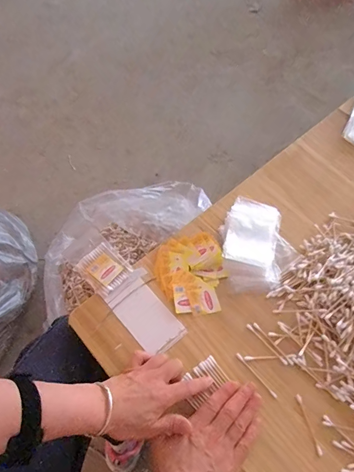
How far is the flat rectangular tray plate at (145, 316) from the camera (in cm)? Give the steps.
Endpoints: (123, 281), (170, 347)
Real span ~ 11.1 cm
Span in pixels = sqrt((170 - 123)**2 + (347 - 281)**2) = 81 px
Focal length ~ 360 px
Depth = focal length * real span / span in pixels = 360 * 11.1 / 81 = 49.3 cm
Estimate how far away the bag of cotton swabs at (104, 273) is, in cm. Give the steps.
Endpoints: (90, 251), (119, 285)
Real span ~ 6.4 cm
Span in pixels = sqrt((119 - 90)**2 + (285 - 251)**2) = 45 px
Depth = focal length * real span / span in pixels = 360 * 6.4 / 45 = 51.2 cm
